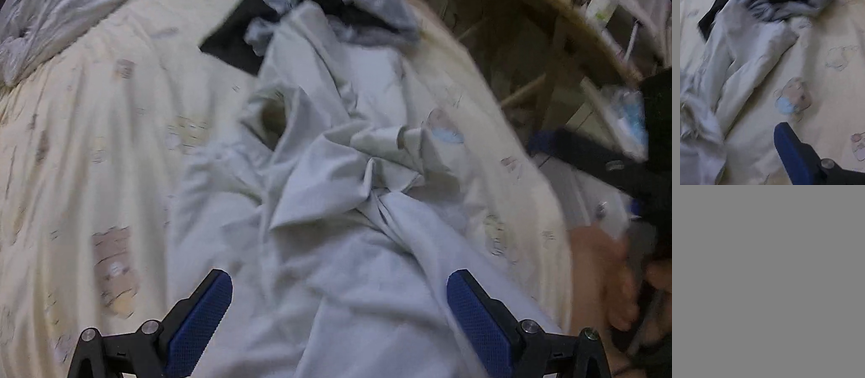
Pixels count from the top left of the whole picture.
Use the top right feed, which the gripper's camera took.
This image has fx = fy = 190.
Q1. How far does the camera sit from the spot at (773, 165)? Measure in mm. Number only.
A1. 189

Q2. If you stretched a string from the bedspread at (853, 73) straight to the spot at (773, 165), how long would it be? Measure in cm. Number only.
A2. 15.0

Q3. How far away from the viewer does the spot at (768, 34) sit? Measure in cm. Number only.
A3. 30.0

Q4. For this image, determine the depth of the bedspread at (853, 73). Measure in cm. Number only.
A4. 23.5

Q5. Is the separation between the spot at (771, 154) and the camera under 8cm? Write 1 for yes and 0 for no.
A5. 0

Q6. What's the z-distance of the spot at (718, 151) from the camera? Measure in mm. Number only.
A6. 206

